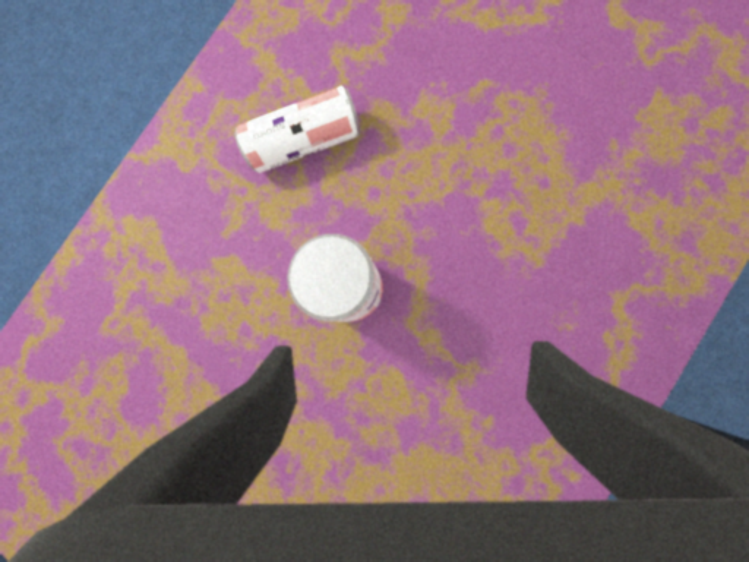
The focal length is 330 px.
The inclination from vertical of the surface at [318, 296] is 90°.
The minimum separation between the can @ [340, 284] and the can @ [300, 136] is 0.13 meters.
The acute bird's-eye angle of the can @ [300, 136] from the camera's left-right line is 19°.
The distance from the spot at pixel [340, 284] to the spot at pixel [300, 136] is 0.19 meters.
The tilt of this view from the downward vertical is 9°.
